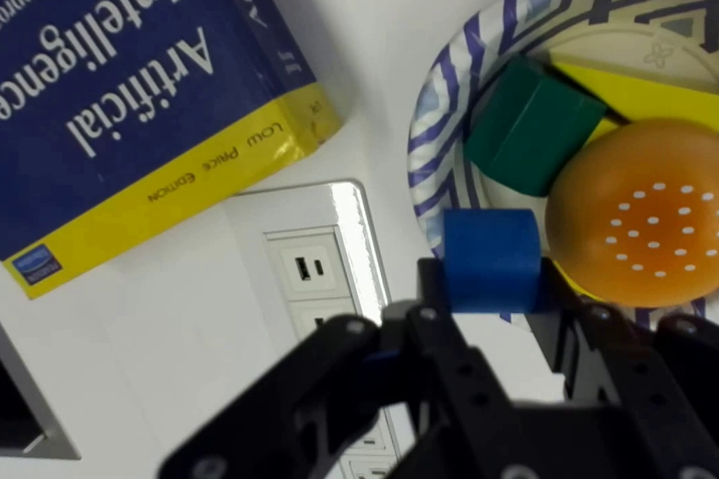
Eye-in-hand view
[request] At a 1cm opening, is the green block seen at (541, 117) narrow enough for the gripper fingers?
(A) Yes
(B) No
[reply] (B)
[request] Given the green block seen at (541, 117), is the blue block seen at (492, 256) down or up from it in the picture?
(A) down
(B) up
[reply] (A)
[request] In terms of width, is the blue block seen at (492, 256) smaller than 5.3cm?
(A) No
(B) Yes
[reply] (B)
